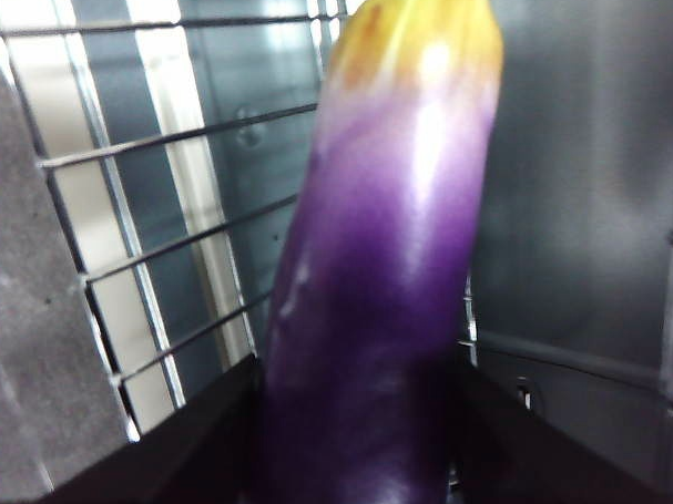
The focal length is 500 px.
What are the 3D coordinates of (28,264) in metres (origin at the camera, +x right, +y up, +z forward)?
(-0.099, -0.004, 0.165)

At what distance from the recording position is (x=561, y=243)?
0.27m

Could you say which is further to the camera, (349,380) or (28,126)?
(28,126)

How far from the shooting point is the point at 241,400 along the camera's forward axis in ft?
0.33

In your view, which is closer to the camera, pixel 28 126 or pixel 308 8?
pixel 28 126

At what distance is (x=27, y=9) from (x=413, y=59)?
0.13 m

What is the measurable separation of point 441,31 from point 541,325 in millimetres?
246

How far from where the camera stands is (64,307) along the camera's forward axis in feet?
0.57

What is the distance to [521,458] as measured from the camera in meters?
0.07

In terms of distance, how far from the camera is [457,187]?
0.294 ft

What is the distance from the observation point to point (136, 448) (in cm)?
8.1

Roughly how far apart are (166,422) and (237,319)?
0.14 meters

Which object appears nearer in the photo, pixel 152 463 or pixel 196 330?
pixel 152 463

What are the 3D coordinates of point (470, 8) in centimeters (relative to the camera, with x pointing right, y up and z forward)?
(2.4, 4.3, 8.8)

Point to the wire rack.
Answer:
(143, 256)

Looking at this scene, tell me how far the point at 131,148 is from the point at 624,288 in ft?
0.82

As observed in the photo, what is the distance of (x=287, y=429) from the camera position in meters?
0.09

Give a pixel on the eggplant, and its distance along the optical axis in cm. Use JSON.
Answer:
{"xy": [384, 294], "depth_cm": 8.5}

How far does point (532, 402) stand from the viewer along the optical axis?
31.5 cm
